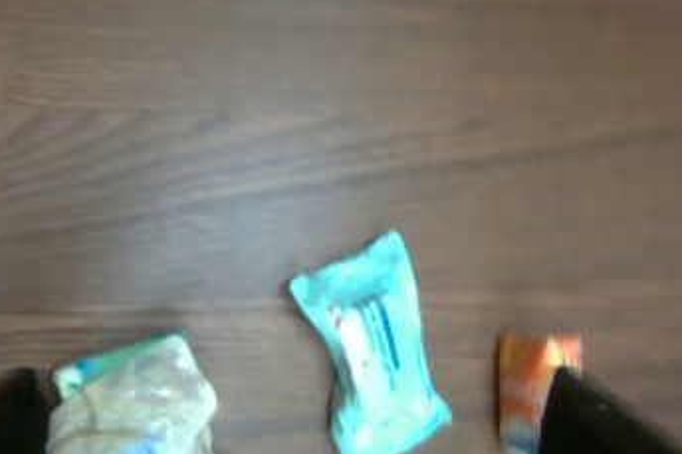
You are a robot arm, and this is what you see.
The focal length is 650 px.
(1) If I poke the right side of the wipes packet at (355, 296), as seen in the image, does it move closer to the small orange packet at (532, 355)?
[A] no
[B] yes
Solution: [A] no
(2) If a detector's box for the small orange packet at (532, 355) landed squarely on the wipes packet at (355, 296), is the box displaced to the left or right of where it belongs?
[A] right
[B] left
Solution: [B] left
